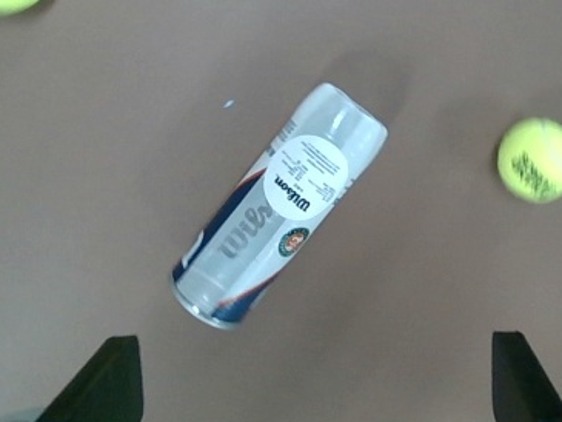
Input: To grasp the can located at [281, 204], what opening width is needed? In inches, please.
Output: It measures about 3 in.
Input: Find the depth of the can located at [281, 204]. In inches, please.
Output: Depth: 18 in.
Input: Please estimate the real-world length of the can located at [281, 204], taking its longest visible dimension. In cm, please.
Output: Best guess, 21 cm.
